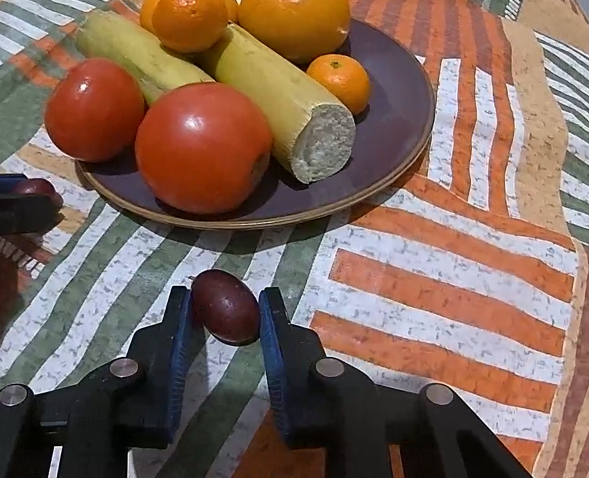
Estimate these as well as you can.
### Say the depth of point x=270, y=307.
roughly 110 millimetres

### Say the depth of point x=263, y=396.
roughly 110 millimetres

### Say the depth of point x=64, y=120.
roughly 121 millimetres

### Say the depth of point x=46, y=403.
roughly 62 millimetres

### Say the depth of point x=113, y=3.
roughly 236 millimetres

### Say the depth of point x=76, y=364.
roughly 108 millimetres

